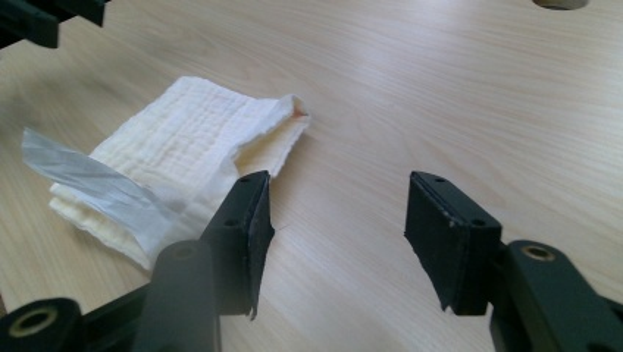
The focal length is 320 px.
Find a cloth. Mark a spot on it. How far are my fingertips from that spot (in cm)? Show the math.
Where the fingertips would meet: pixel (335, 200), depth ≈ 11.2 cm
Cloth: pixel (122, 201), depth ≈ 18.4 cm
Forward = object depth − fingertip depth = 18.4 − 11.2 = 7.2 cm
Right of the fingertips ≈ -11.8 cm
Down from the fingertips ≈ 0.6 cm
Distance = √(forward² + right² + down²) = √(7.2² + (-11.8)² + 0.6²) = 13.8 cm
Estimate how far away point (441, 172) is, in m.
0.209
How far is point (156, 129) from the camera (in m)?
0.241
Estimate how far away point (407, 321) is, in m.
0.156
